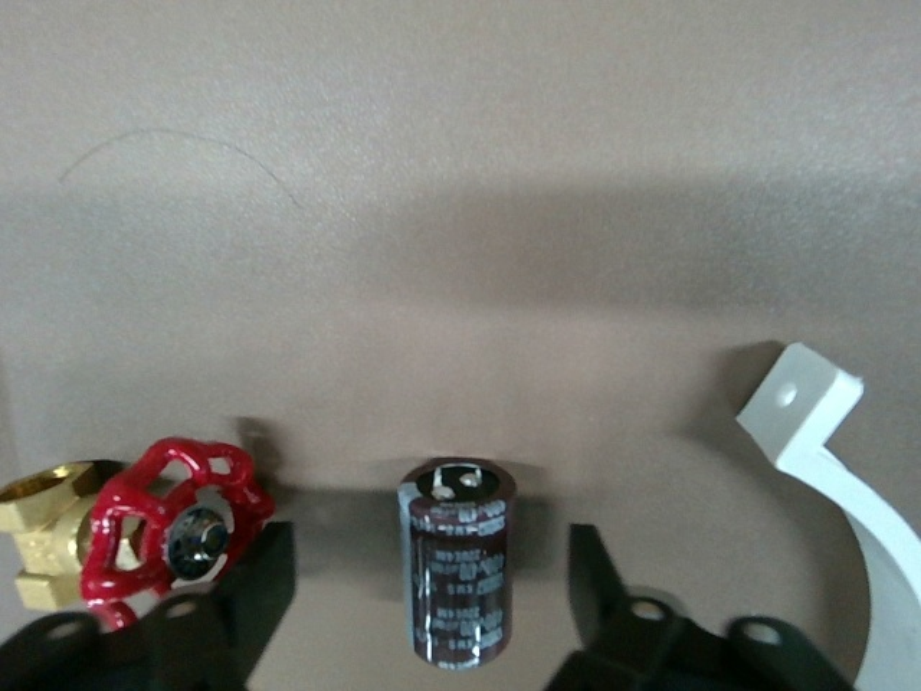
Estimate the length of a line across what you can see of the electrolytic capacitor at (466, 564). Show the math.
Physical size ≈ 2.5 cm
Opposite edges: (409, 564), (508, 564)
Size in pixels = 508 - 409 = 99 px
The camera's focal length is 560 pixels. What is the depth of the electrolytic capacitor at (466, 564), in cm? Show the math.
Depth = focal length · physical size / size in pixels = 560 · 2.5 / 99 = 14.1 cm
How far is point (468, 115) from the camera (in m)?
0.135
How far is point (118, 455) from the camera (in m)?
0.166
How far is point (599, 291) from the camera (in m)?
0.143
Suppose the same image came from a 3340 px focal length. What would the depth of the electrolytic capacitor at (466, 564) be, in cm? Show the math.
Depth = focal length · physical size / size in pixels = 3340 · 2.5 / 99 = 84.3 cm
